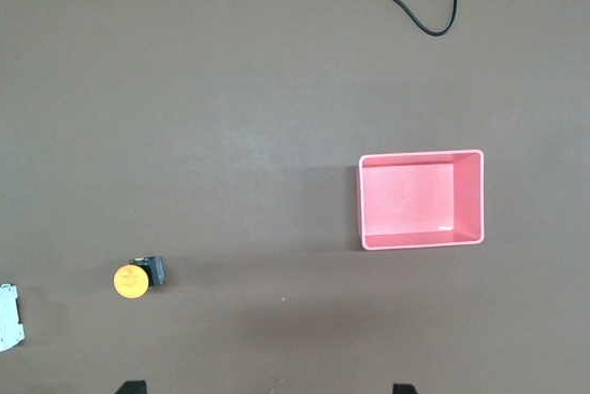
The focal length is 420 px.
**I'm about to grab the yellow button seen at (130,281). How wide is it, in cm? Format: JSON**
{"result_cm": 3.8}

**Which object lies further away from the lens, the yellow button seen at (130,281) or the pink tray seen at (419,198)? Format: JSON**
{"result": "pink tray"}

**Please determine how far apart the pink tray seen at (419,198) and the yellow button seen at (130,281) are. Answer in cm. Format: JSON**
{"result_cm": 37.1}

